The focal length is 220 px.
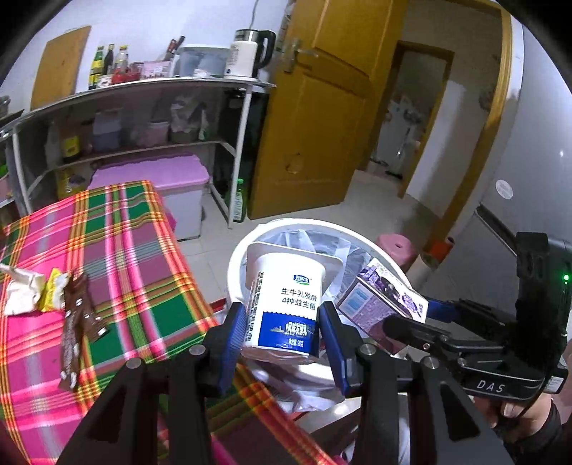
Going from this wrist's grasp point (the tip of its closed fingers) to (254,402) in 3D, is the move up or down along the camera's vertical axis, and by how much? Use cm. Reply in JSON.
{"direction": "down", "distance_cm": 8.3}

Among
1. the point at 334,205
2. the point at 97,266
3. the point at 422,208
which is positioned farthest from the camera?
the point at 422,208

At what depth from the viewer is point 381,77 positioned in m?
0.983

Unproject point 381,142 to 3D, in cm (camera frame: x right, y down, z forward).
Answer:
(137.7, -151.5, 260.6)

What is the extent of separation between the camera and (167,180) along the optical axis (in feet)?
2.429

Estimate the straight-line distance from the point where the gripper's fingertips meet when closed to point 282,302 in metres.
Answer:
0.016

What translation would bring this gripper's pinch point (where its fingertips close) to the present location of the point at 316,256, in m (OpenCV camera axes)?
(0.021, -0.031, 0.005)

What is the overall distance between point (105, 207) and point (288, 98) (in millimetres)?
889

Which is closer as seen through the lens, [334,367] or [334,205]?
[334,367]

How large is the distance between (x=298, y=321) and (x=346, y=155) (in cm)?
144.4

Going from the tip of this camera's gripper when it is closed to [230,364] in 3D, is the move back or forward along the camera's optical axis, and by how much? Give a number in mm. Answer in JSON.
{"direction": "back", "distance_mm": 51}

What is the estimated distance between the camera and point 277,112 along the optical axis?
851 millimetres

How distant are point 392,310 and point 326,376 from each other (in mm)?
78

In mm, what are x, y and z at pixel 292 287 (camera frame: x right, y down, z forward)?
(5, 21, 122)

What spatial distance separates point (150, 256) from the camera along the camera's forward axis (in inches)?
8.79

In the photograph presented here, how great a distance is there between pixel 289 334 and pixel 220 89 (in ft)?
4.232

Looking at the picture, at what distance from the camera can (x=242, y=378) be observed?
0.502 ft

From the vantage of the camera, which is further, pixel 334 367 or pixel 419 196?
pixel 419 196

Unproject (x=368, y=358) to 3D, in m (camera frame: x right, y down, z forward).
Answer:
(0.032, 0.041, 0.071)

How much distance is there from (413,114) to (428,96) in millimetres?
462

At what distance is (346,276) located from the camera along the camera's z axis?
36.2 centimetres

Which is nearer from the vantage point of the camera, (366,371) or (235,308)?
(366,371)

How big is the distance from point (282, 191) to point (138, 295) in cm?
109.3

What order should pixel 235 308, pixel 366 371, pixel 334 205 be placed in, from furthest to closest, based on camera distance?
pixel 334 205
pixel 235 308
pixel 366 371

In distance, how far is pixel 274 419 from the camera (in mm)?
132

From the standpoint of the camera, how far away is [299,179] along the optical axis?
121.5 centimetres

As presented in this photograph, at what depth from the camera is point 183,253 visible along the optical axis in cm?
91.8
